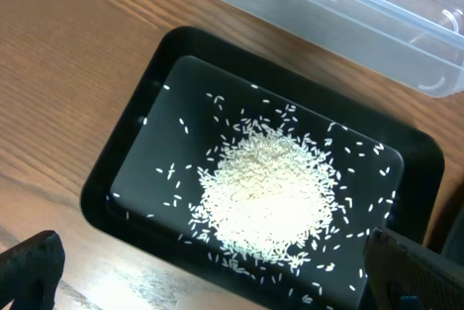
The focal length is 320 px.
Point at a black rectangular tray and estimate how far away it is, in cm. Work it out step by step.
Pixel: (200, 65)
Endpoints: (121, 117), (364, 228)
Apparent size = √((364 - 121)² + (228 - 117)²) = 267 px
True size ≈ 24.5 cm
Distance = focal length × true size / apparent size = 320 × 24.5 / 267 = 29.4 cm
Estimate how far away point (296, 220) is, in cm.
29.6
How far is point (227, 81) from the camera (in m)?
0.316
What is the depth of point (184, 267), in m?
0.270
